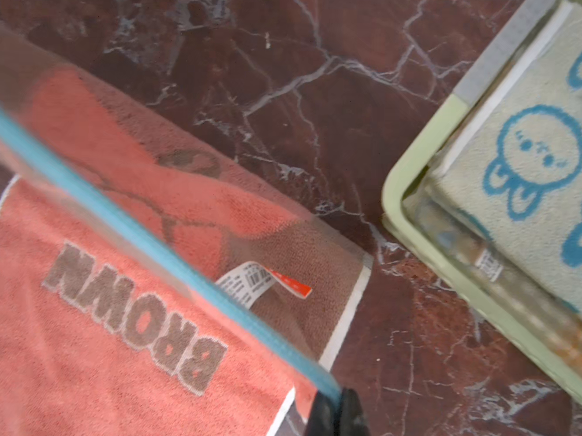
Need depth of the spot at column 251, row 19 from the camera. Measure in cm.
24.7 cm
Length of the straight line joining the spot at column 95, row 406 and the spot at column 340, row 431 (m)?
0.235 m
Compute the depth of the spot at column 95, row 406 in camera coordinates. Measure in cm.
23.4 cm
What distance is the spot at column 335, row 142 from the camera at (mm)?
228 mm
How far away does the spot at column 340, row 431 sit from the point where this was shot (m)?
0.073 m
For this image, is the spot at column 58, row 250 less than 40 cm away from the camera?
Yes
